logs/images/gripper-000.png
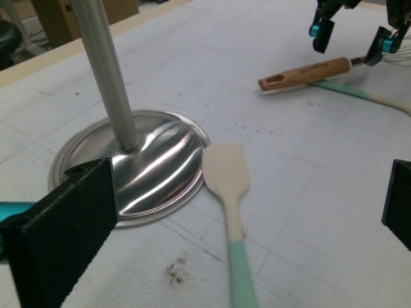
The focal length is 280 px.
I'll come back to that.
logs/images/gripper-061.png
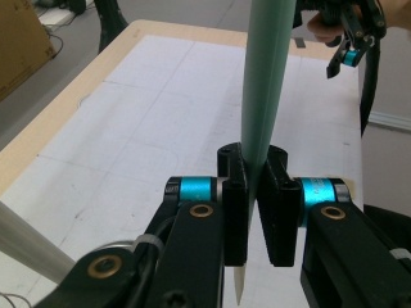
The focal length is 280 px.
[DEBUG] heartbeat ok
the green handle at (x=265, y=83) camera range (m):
0.079
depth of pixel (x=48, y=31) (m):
1.995
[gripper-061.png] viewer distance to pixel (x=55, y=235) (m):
0.377
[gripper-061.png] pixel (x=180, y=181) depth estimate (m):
0.089
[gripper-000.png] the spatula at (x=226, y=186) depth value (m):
0.241
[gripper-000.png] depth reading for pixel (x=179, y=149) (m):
0.268
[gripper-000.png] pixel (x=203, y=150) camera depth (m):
0.270
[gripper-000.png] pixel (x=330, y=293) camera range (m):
0.177
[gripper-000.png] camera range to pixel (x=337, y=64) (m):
0.332
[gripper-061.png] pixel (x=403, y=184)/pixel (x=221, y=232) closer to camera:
pixel (x=221, y=232)
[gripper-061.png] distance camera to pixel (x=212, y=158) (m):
0.442
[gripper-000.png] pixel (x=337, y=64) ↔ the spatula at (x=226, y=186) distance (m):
0.219
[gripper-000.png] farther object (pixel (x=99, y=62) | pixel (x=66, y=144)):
pixel (x=66, y=144)
